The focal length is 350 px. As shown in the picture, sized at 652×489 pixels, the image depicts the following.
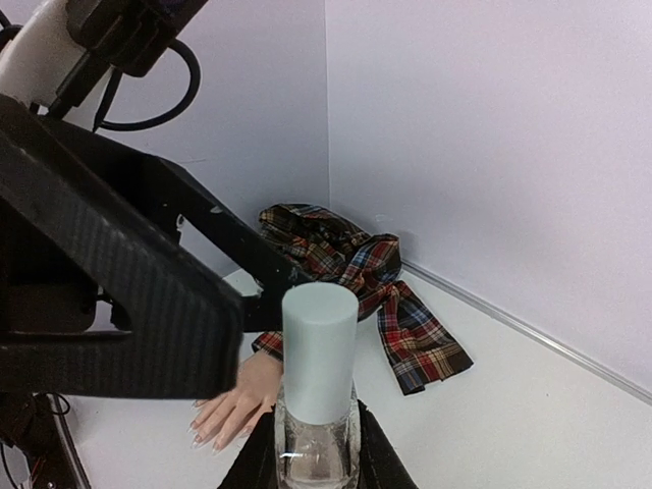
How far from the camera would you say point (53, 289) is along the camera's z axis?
0.281 ft

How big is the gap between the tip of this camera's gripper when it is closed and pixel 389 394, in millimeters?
443

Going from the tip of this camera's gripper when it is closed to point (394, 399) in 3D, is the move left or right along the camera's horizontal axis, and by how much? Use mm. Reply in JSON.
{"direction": "right", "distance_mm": 111}

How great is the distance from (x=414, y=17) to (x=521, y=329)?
2.012 ft

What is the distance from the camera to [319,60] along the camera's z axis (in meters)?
0.704

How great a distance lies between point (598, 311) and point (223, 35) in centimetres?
82.1

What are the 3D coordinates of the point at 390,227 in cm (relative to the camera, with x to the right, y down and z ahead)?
(16.3, -4.0, 78.7)

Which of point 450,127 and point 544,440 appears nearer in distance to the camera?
point 544,440

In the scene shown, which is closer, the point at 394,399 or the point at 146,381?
the point at 146,381

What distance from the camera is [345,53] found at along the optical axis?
0.668 m

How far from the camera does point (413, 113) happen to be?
0.620 m

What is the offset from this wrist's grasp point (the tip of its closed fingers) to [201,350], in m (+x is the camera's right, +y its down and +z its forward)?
(-0.021, -0.035, -0.043)

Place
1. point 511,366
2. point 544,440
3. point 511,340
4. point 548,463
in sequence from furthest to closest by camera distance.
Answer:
1. point 511,340
2. point 511,366
3. point 544,440
4. point 548,463

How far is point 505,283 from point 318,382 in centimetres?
65.3

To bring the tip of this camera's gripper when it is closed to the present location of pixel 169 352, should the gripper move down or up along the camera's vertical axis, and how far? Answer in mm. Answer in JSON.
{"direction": "up", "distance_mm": 34}

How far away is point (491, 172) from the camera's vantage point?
21.67 inches

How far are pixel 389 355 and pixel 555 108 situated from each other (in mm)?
468

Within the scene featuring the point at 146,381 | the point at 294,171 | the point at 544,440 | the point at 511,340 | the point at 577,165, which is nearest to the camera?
the point at 146,381

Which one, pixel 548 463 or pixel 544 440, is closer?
pixel 548 463

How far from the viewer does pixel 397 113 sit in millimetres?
645

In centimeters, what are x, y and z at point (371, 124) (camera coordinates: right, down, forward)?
(11.1, -25.3, 70.6)

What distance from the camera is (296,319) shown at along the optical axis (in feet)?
0.211

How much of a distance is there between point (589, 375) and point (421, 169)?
510 millimetres

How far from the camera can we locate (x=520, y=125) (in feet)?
1.565

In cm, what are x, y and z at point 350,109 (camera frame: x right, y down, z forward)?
(7.0, -29.6, 72.8)

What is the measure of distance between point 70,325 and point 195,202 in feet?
0.190

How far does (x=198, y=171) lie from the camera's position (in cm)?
61.6
